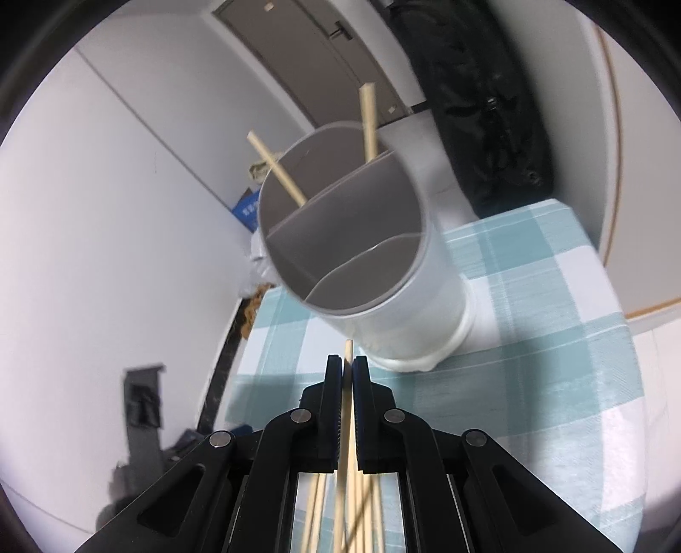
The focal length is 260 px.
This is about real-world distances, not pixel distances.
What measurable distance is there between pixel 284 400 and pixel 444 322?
0.639 feet

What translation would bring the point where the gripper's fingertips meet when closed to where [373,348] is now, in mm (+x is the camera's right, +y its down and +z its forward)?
(17, 4, 72)

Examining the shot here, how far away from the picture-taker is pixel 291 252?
0.199 metres

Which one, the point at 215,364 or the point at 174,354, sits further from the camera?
the point at 215,364

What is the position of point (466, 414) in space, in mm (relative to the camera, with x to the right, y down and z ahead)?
(88, 90, 170)

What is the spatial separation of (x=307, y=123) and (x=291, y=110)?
20.6cm

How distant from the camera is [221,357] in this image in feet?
3.539

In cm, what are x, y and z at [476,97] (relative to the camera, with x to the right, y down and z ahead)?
(15.6, -24.5, 22.7)

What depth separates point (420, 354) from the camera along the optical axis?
0.207 meters

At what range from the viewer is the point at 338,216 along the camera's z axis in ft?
0.598

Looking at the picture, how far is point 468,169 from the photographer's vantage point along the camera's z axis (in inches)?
12.90

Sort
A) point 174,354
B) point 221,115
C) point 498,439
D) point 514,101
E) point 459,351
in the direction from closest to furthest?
point 498,439, point 459,351, point 514,101, point 174,354, point 221,115

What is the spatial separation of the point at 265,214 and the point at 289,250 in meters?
0.037

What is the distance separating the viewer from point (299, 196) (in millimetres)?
190

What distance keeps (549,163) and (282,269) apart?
412 millimetres

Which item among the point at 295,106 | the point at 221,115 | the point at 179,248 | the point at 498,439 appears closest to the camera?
the point at 498,439

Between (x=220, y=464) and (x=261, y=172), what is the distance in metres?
1.621

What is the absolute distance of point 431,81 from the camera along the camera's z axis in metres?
0.235

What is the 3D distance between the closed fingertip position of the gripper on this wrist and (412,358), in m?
0.098

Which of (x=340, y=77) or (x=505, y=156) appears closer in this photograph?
(x=505, y=156)

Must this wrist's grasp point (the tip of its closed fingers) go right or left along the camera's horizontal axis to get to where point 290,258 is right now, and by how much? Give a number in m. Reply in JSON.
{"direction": "left", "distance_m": 0.048}

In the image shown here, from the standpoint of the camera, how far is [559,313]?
16.5cm

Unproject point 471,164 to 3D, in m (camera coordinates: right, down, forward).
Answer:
(0.178, -0.191, 0.318)

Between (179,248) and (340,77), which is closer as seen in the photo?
(179,248)

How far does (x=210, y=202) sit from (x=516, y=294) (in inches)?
54.88

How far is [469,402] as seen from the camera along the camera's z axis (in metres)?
0.174

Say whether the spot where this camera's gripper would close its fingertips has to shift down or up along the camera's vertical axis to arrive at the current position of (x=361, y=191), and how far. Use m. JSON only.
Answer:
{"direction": "up", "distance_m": 0.108}
